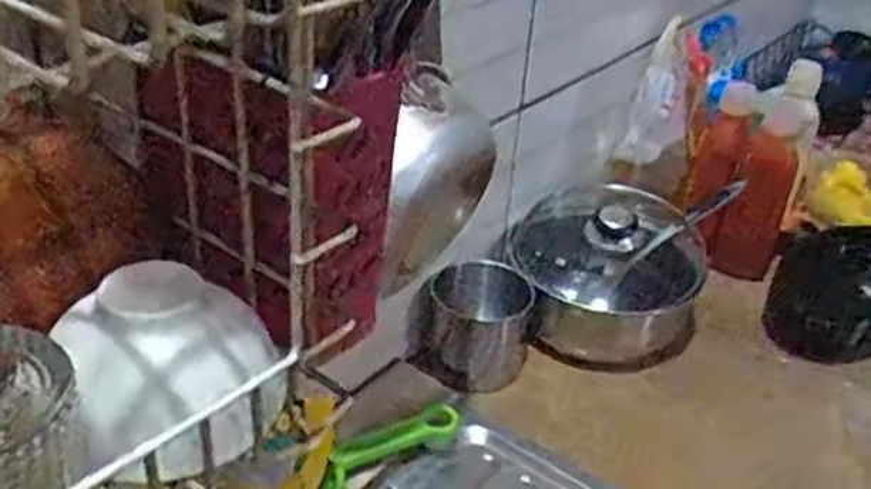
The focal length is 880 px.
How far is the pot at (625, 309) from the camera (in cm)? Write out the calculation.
Endpoints: (507, 259), (706, 259)
Physical span: about 22.5 cm
Apparent span = 706 - 507 = 199 px
Distance from the camera = focal length * physical span / apparent span = 880 * 22.5 / 199 = 99.5 cm
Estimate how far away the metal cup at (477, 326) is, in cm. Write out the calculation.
Endpoints: (469, 260), (469, 393)
Physical span: about 14.0 cm
Apparent span = 393 - 260 = 133 px
Distance from the camera = focal length * physical span / apparent span = 880 * 14.0 / 133 = 92.6 cm
